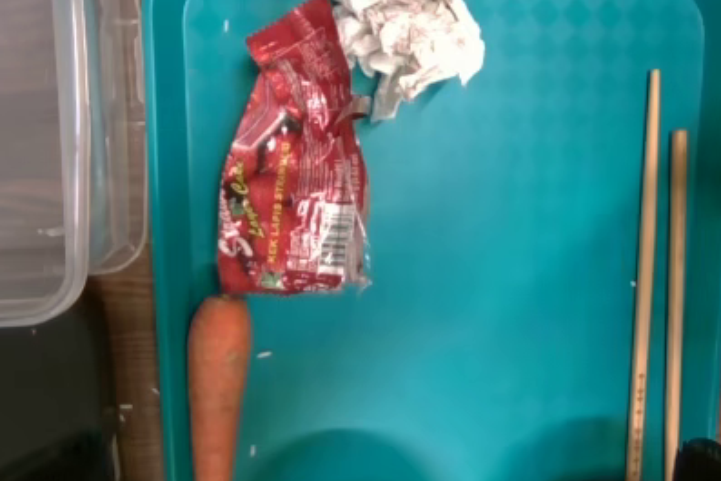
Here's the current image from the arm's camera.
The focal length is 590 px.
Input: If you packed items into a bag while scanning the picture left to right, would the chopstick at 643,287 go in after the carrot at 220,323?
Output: yes
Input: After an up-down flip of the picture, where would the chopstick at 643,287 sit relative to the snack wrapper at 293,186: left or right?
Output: right
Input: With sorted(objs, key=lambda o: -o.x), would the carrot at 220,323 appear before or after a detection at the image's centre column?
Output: after
